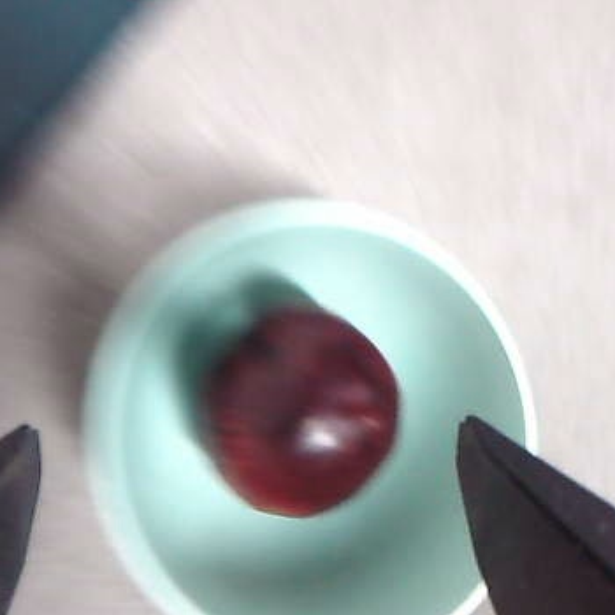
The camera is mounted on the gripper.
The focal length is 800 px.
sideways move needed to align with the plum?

right: 1.2 cm

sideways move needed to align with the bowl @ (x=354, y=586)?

right: 2.9 cm

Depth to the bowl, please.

23.7 cm

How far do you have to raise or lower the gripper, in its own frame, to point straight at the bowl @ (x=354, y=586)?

down: 10.4 cm

